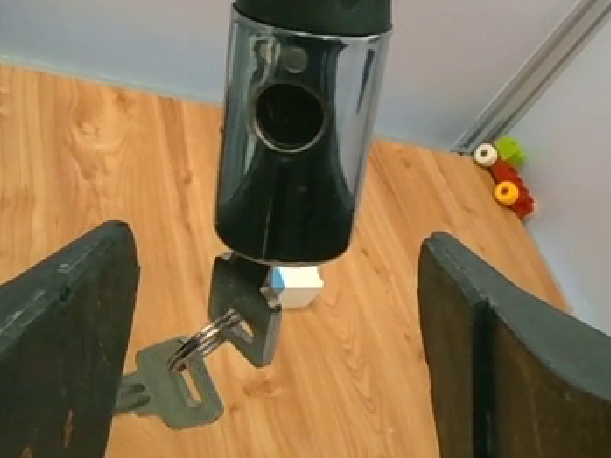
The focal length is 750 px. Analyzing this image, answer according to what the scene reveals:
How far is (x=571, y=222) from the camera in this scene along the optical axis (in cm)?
90.0

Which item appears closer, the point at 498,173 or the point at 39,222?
the point at 39,222

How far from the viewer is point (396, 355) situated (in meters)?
0.686

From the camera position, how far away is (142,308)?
1.917ft

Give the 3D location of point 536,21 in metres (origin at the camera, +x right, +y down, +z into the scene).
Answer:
(0.280, -0.251, 0.888)

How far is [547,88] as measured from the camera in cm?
94.8

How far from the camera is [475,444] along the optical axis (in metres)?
0.106

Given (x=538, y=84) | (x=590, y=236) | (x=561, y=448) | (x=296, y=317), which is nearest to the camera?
(x=561, y=448)

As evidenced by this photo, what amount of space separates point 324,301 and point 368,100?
0.581 metres

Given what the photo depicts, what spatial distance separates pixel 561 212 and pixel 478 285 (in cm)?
85.4

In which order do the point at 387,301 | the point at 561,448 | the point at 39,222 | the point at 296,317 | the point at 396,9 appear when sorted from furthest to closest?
1. the point at 396,9
2. the point at 387,301
3. the point at 296,317
4. the point at 39,222
5. the point at 561,448

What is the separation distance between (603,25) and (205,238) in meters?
0.558

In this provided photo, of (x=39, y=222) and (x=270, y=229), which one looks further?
(x=39, y=222)

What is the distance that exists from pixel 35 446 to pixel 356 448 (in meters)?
0.525

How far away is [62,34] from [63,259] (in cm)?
68.2

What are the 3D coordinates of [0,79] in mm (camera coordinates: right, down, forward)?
(-272, -134, 660)

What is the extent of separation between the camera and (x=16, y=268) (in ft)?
1.813

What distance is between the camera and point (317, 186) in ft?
0.373

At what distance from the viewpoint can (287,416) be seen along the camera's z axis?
0.589 metres

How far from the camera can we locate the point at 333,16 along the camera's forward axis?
0.328 feet

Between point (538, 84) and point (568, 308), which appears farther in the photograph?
point (538, 84)

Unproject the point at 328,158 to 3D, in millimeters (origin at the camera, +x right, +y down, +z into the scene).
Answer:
(3, -11, 111)

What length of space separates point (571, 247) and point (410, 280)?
0.252 m
